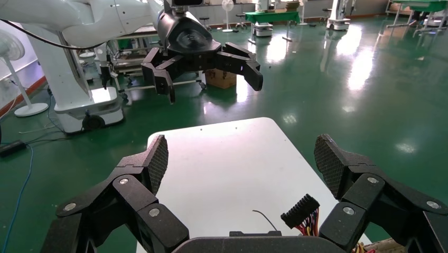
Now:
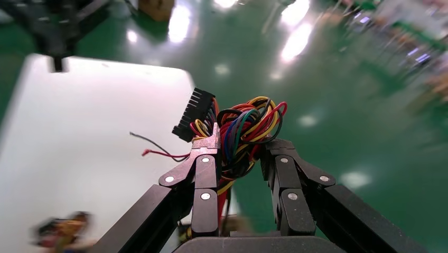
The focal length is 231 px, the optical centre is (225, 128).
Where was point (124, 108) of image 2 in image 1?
[226, 161]
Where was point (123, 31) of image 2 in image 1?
[200, 105]
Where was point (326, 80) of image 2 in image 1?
[413, 95]
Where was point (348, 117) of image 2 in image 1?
out of view
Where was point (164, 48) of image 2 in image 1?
[235, 109]
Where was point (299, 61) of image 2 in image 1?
[372, 84]
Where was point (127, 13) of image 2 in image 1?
[200, 90]
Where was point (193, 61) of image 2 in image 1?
[263, 113]
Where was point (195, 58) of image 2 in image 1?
[265, 110]
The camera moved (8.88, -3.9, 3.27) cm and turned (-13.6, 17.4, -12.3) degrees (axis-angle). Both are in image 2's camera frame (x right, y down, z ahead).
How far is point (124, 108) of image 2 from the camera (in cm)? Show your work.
Same point in image 1: (226, 161)
Lens distortion: small
Corrected for the turn = (226, 161) rotated by (13.6, -17.4, 12.3) degrees = (153, 98)
Parallax in x = 153 - 124 = 29 px
Pixels from centre = 153 - 225 = -72 px
Depth = (focal length * move right - pixels from centre * move ahead) / parallax = (231 * 8.88 - (-72) * 3.27) / 29 = (2051.28 - (-235.44)) / 29 = 2286.72 / 29 = 78.9 cm
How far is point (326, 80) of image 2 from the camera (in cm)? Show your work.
Same point in image 1: (413, 95)
Lens distortion: small
Corrected for the turn = (413, 95) rotated by (13.6, -17.4, 12.3) degrees = (330, 77)
Parallax in x = 330 - 326 = 4 px, too small to triangulate
Estimated depth ~ 311.2 cm
